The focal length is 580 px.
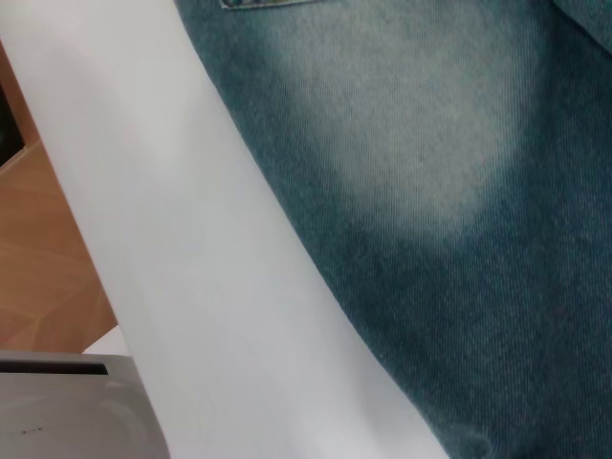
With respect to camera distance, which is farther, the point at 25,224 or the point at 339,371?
the point at 25,224

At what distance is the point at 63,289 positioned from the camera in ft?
4.291

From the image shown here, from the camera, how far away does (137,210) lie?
11.23 inches

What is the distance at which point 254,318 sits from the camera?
25.0 centimetres

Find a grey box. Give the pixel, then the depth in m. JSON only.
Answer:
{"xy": [67, 412], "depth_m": 0.584}

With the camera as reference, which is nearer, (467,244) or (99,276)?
(467,244)

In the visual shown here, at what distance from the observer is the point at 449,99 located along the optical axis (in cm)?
24.2

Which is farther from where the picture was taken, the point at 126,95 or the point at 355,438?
the point at 126,95

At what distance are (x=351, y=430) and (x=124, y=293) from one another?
0.413ft

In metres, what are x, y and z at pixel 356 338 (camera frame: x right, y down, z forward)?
(0.018, 0.044, 0.233)

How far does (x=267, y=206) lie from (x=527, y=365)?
0.126 metres

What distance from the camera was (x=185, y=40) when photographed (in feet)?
0.979

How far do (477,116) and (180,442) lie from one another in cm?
18.5

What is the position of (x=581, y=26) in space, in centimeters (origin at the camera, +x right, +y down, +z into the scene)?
(10.5, -8.0, 22.7)

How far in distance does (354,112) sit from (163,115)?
0.100 metres

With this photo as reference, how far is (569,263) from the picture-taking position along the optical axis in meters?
0.213

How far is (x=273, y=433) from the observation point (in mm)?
236

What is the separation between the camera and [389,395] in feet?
0.735
